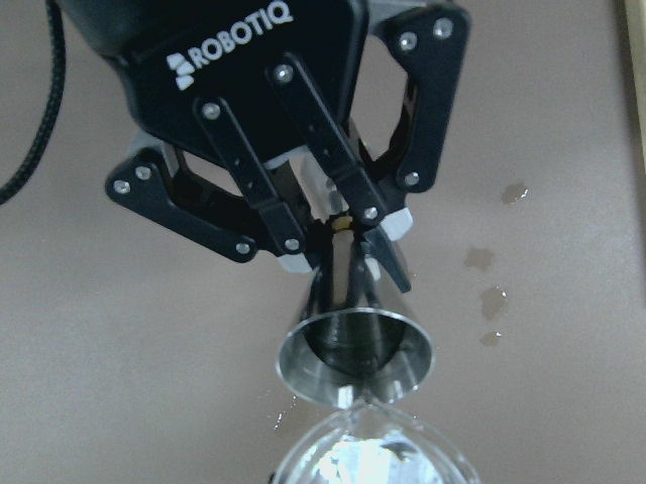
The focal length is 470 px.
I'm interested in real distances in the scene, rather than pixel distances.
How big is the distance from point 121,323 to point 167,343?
1.56 inches

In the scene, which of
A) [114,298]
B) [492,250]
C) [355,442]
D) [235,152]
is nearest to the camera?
[355,442]

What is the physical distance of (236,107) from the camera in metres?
0.14

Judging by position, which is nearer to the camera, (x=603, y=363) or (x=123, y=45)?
(x=123, y=45)

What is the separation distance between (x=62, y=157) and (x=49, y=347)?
15.5cm

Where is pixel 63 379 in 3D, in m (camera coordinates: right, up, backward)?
(-0.216, -0.115, -0.385)

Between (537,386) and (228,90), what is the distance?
1.070ft

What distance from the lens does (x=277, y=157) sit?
156mm

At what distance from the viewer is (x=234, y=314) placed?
1.192 feet

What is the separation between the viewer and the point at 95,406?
0.39 m

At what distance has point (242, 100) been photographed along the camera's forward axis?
0.470 ft

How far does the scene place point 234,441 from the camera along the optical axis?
383 mm

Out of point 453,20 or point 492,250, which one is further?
point 492,250

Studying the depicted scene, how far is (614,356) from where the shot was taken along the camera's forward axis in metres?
0.35

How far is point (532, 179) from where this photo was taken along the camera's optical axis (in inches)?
12.90

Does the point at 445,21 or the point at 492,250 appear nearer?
the point at 445,21

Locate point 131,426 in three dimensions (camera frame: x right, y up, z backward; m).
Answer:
(-0.160, -0.155, -0.388)

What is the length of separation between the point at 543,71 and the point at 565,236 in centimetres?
11.6

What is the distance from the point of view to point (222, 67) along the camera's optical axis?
138 mm

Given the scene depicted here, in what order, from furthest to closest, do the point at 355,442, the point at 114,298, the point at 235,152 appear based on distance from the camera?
the point at 114,298
the point at 235,152
the point at 355,442

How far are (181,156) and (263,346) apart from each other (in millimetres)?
219

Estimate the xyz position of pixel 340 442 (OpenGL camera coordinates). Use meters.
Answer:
(0.004, -0.052, -0.121)

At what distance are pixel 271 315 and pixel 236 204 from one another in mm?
189
